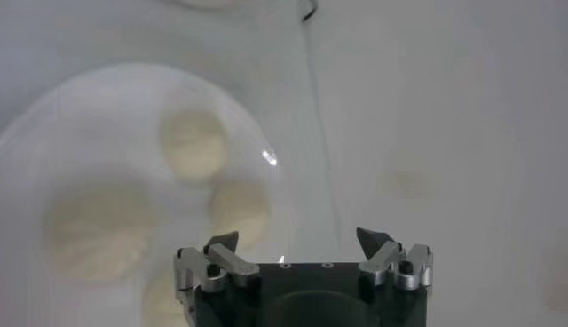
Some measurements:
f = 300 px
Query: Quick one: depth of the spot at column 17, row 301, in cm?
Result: 21.3 cm
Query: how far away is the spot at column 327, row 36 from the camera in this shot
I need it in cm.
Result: 59.1 cm
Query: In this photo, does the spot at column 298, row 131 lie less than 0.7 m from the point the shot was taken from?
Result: yes
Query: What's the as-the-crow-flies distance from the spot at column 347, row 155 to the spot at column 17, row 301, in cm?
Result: 46.7 cm
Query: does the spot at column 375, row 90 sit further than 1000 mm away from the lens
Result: no
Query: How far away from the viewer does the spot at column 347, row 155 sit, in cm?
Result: 54.4 cm
